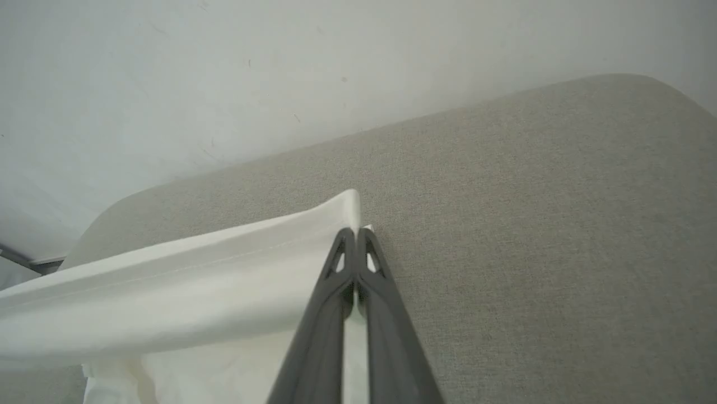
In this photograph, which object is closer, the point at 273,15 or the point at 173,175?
the point at 273,15

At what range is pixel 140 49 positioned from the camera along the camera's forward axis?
18.92 inches

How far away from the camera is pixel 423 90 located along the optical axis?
20.25 inches

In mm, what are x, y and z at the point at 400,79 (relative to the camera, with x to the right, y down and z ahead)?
(82, -217, 502)

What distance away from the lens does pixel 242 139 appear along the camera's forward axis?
24.81 inches

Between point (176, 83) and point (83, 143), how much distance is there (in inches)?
14.44

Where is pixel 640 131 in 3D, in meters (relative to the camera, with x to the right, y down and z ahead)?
(0.305, -0.073, 0.281)

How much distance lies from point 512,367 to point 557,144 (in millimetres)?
240

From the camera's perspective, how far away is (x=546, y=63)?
460 millimetres

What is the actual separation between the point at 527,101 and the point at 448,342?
1.093 ft

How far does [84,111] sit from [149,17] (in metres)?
0.321

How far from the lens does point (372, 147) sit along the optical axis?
0.396 metres

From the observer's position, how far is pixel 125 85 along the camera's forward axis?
538 mm

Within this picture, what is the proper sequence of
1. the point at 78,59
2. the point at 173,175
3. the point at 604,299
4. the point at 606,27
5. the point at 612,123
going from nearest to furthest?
the point at 604,299 → the point at 612,123 → the point at 606,27 → the point at 78,59 → the point at 173,175

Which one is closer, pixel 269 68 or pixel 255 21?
pixel 255 21

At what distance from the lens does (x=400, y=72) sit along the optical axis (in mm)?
492

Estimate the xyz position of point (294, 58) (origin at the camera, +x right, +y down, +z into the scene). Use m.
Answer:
(-0.108, -0.247, 0.482)

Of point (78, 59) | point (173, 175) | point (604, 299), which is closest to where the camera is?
point (604, 299)

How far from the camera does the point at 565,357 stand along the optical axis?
0.180 meters

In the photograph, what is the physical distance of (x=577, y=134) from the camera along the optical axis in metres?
0.302

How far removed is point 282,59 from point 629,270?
53.5cm

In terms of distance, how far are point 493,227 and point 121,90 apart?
2.344ft

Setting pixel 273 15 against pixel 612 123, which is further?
pixel 273 15
